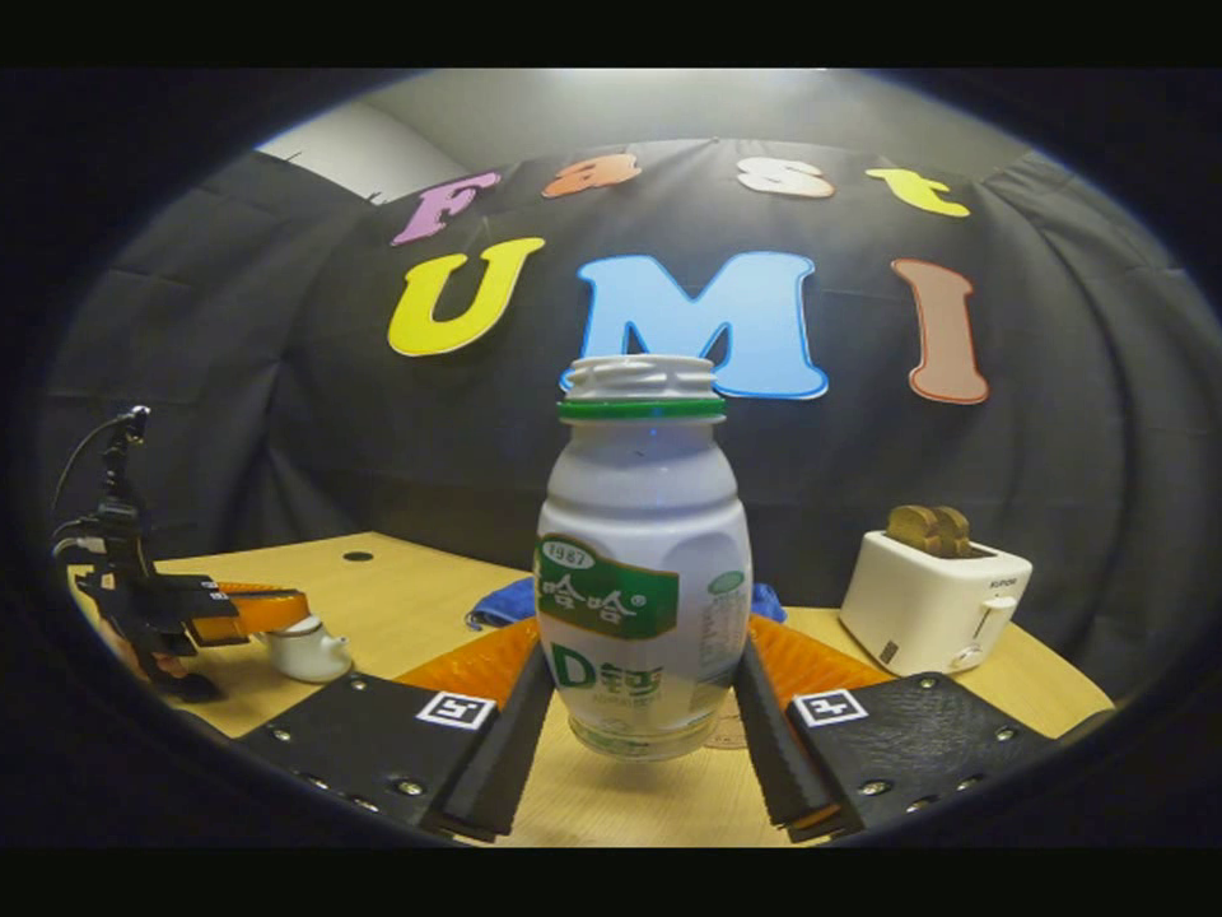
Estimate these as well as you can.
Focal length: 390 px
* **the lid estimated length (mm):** 33
